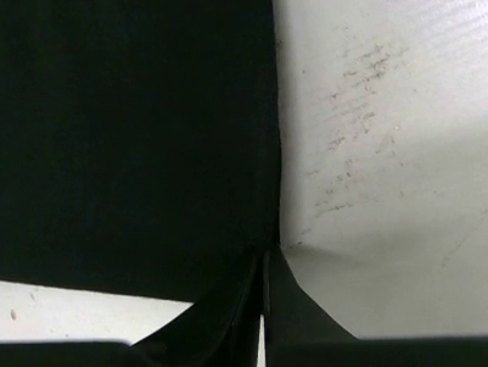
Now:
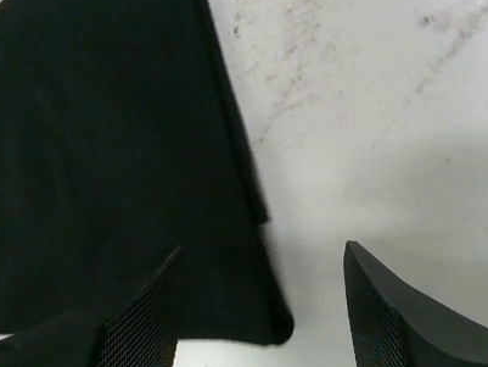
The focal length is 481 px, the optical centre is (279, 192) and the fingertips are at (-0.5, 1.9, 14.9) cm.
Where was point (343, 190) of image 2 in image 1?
[407, 308]
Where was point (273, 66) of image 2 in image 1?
[313, 159]
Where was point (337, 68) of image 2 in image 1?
[397, 165]
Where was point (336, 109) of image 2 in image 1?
[397, 212]
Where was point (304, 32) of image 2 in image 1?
[354, 121]
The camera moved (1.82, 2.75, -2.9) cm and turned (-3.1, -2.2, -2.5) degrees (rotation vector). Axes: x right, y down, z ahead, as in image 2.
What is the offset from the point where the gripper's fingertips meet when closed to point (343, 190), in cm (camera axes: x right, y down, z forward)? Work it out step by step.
In image 1: (407, 308)
Lens distortion: small
With the camera's turn undone = (407, 308) rotated by (3.1, 2.2, 2.5) degrees = (421, 288)
Parallax in y = 288 - 190 = 98 px
Pixels from centre = 288 - 192 = 96 px
Depth = (focal length * move down - pixels from centre * move ahead) / parallax = (481 * 2.75 - 96 * (-2.9)) / 98 = (1322.75 - (-278.4)) / 98 = 1601.15 / 98 = 16.3 cm
Right of the camera = (x - centre x) * depth / focal length = (343 - 279) * 16.3 / 481 = 2.2 cm
Down from the camera = (y - centre y) * depth / focal length = (190 - 192) * 16.3 / 481 = -0.1 cm
Offset = (right, down, depth) - fingertips = (2.2, -0.1, 16.3) - (-0.5, 1.9, 14.9) = (2.7, -2.0, 1.4) cm
Between the fingers? no
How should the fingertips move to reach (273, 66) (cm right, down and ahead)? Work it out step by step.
In image 1: (313, 159)
Lens distortion: small
With the camera's turn undone = (313, 159) rotated by (3.1, 2.2, 2.5) degrees = (334, 135)
Parallax in y = 135 - 66 = 69 px
Pixels from centre = 135 - 192 = -57 px
Depth = (focal length * move down - pixels from centre * move ahead) / parallax = (481 * 2.75 - (-57) * (-2.9)) / 69 = (1322.75 - 165.3) / 69 = 1157.45 / 69 = 16.8 cm
Right of the camera = (x - centre x) * depth / focal length = (273 - 279) * 16.8 / 481 = -0.2 cm
Down from the camera = (y - centre y) * depth / focal length = (66 - 192) * 16.8 / 481 = -4.4 cm
Offset = (right, down, depth) - fingertips = (-0.2, -4.4, 16.8) - (-0.5, 1.9, 14.9) = (0.3, -6.3, 1.9) cm
Between the fingers? no
